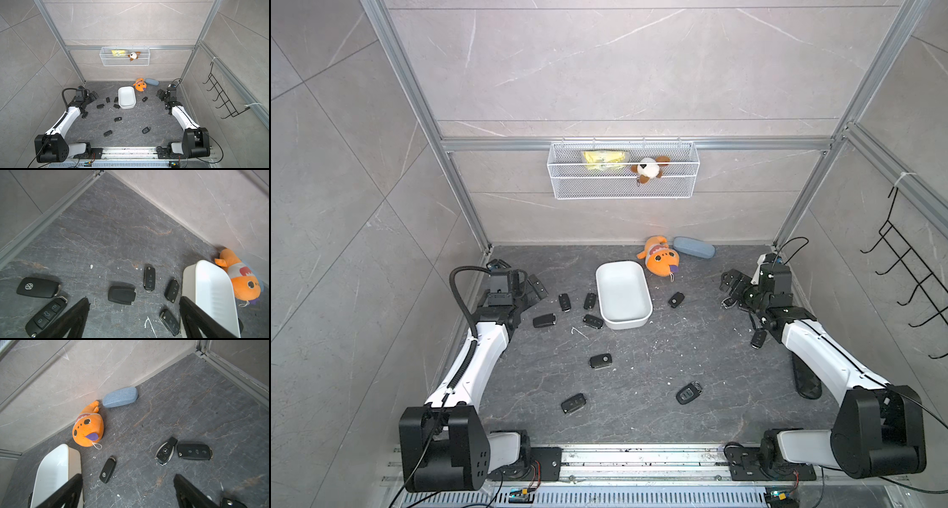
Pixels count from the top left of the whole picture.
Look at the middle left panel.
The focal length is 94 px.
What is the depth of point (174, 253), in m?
0.362
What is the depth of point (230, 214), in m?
0.352
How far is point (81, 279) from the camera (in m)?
0.238
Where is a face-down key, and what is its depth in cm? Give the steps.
Location: (122, 295)
Endpoints: (108, 293), (135, 296)
Size in the image = √((135 - 108)² + (296 - 293)²) = 27 px
Physical size ≈ 7.3 cm
Depth = focal length × physical size / size in the image = 94 × 7.3 / 27 = 25.4 cm
